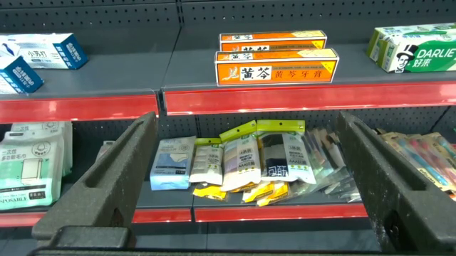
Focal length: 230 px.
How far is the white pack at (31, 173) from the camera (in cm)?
73.0
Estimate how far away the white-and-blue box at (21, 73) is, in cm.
38.1
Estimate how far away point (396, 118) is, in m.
0.88
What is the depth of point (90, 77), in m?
0.42
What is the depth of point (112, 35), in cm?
56.4
